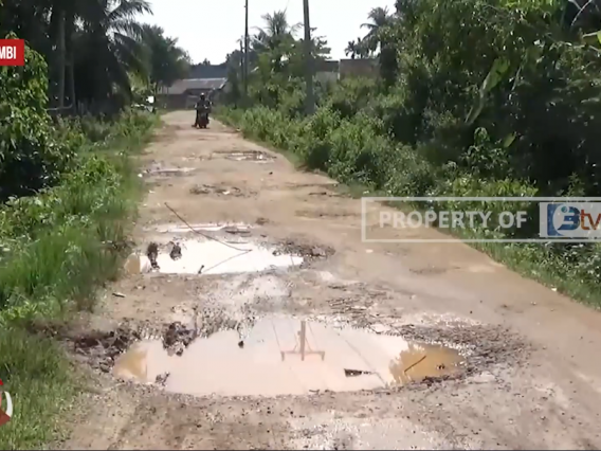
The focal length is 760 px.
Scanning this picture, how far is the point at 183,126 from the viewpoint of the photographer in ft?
138

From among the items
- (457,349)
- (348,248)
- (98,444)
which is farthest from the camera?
(348,248)

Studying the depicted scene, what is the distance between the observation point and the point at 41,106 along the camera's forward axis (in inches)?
594

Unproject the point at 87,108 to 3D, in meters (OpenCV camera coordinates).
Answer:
(-10.15, -5.57, 36.18)

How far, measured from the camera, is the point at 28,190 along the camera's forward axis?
42.9 ft

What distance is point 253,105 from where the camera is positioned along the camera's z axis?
1810 inches

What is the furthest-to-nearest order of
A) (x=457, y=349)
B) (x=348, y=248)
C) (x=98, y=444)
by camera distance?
(x=348, y=248) > (x=457, y=349) > (x=98, y=444)

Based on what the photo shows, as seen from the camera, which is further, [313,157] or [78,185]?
[313,157]

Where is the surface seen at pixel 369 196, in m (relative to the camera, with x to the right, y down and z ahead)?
(1.30, -0.55, 14.40)

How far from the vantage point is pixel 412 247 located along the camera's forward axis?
392 inches

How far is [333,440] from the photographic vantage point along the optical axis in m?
4.21

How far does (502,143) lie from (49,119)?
966 centimetres

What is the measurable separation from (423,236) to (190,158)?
506 inches

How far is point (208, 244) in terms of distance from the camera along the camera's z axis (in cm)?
1006

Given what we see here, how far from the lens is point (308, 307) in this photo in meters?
7.10

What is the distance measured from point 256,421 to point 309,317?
2383mm

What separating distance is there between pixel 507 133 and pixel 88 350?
31.7ft

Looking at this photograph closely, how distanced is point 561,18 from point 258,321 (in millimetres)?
8107

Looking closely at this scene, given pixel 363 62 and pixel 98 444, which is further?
pixel 363 62

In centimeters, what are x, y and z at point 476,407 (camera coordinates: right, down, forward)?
(109, 113, 476)

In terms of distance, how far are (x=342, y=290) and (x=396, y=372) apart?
220 centimetres

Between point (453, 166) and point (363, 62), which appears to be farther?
point (363, 62)

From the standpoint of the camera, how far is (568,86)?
11.1 m
